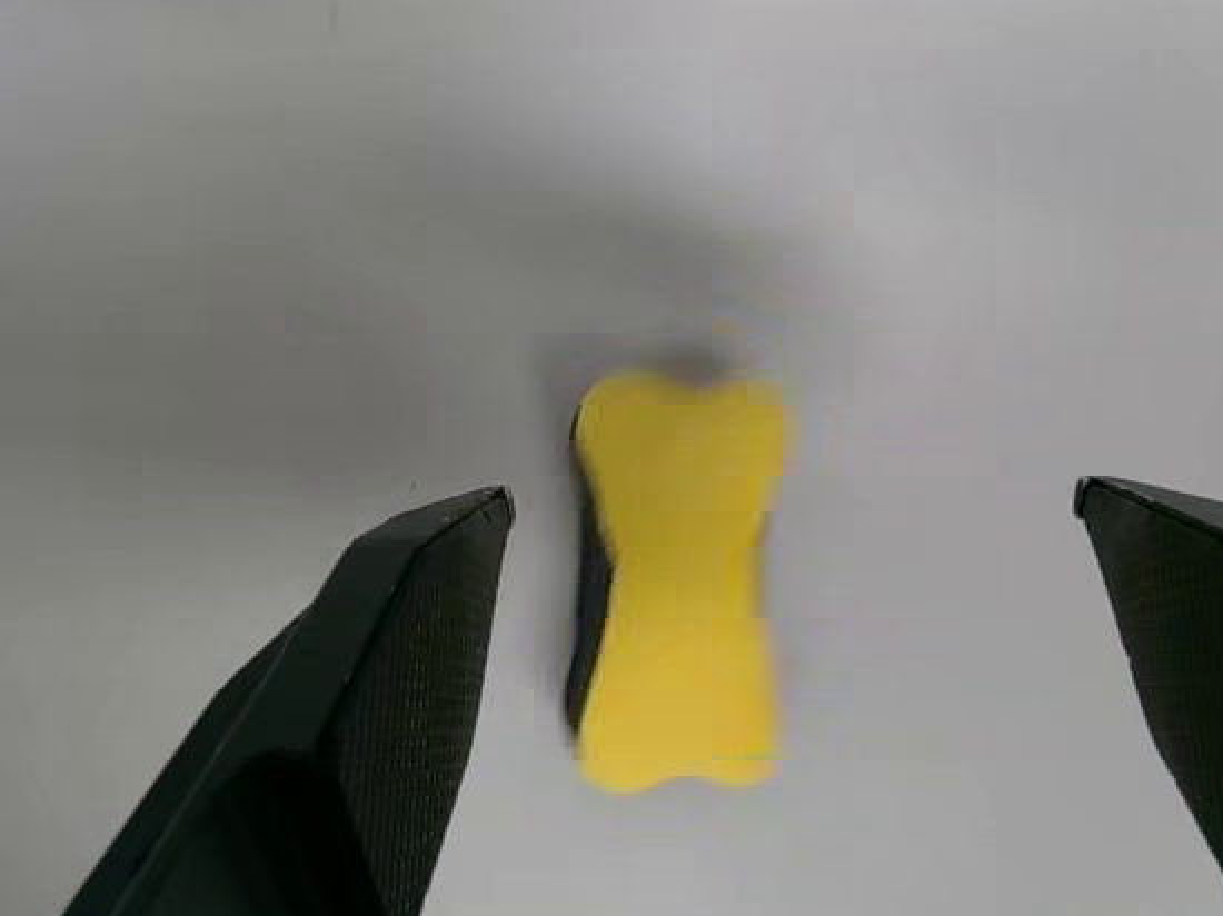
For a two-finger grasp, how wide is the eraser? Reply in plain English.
My estimate is 1.4 inches.

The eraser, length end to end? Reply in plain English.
Probably 2.9 inches.

